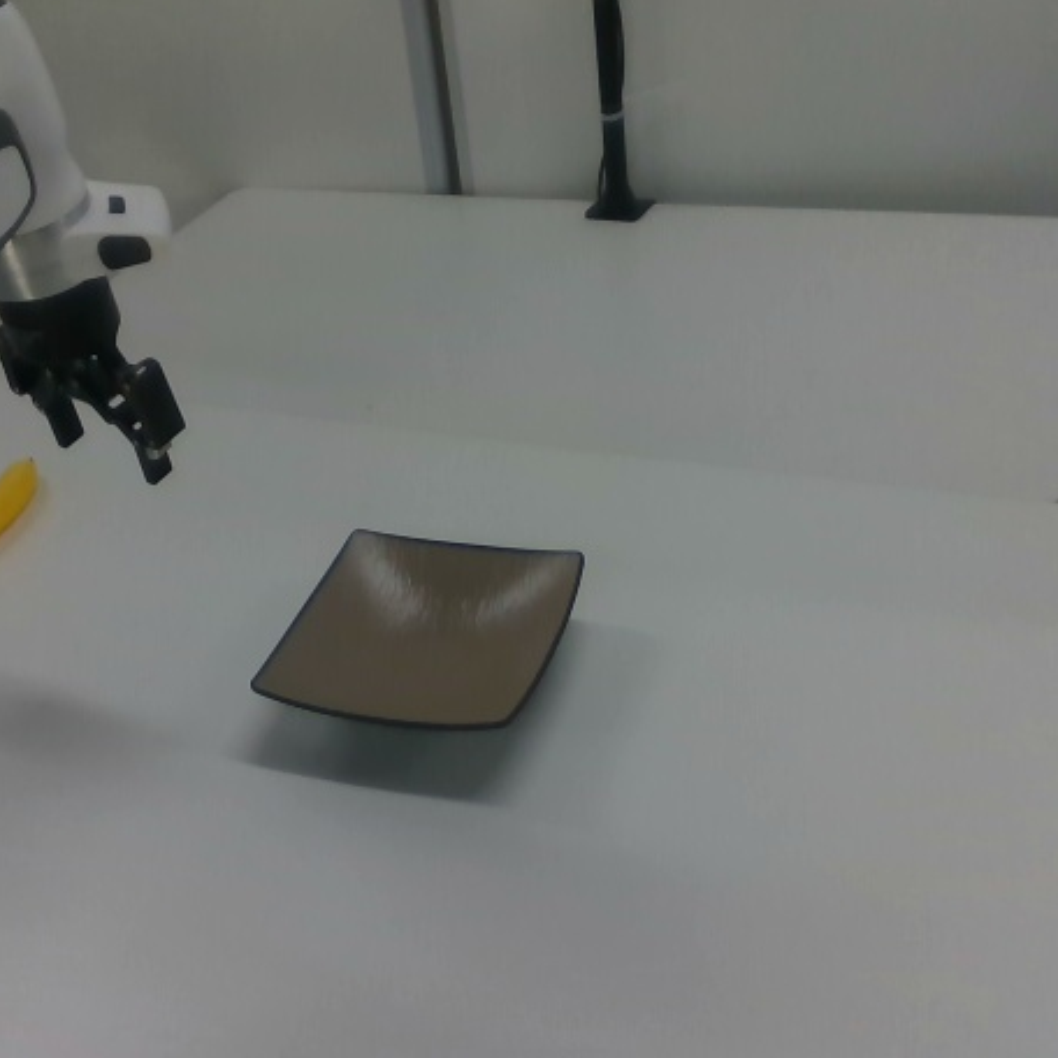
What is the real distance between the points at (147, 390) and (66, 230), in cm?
12.2
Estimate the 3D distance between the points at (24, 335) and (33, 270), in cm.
6.0
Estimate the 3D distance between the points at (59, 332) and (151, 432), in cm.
9.1
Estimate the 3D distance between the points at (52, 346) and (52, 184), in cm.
11.3
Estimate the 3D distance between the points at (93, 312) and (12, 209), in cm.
12.8
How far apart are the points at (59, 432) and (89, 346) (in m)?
0.132
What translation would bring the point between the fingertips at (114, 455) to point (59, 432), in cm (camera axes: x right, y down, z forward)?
-4.3, -1.7, 0.6
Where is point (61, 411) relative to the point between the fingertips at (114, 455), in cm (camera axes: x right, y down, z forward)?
-4.0, -3.3, 0.1
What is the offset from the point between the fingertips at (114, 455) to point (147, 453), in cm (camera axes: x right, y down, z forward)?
3.3, 0.0, -4.7
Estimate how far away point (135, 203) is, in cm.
91.0
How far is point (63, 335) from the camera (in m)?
0.921
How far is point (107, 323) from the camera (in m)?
0.942
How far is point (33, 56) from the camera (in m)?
0.829
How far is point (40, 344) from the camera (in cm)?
92.5
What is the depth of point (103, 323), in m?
0.938
